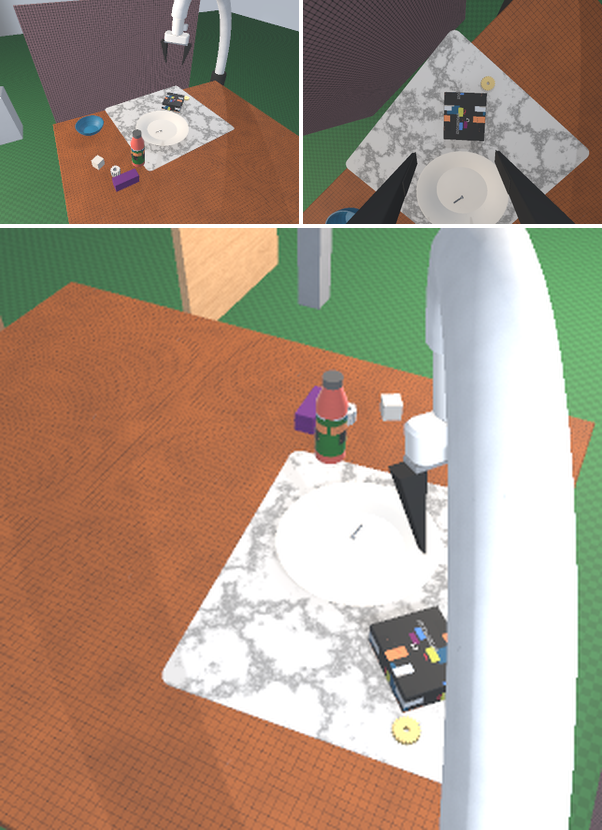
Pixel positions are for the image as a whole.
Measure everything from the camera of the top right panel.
the box left or right of hand - right
range to the plate seen at (465,182) from gripper tips - 279 millimetres
lateral correction for the gear - right
the bolt side-to-side offset relative to the gripper - right: 9 millimetres
the bolt forward separation from the gripper tips along the gripper's axis - 170 millimetres
axial distance tip to the box - 184 millimetres
gripper-frame vertical shift to the gear - up: 42 millimetres
